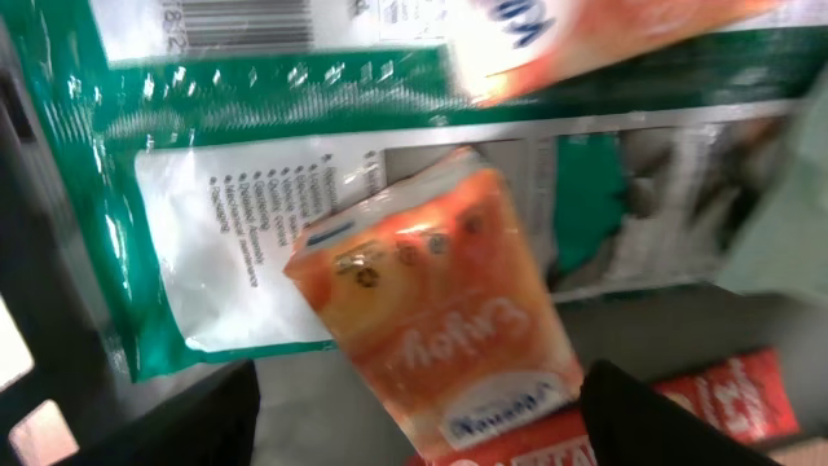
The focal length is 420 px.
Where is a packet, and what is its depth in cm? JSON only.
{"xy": [412, 271], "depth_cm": 9.4}
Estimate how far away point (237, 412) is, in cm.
8.8
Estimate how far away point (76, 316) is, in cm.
11.4
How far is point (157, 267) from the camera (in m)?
0.113
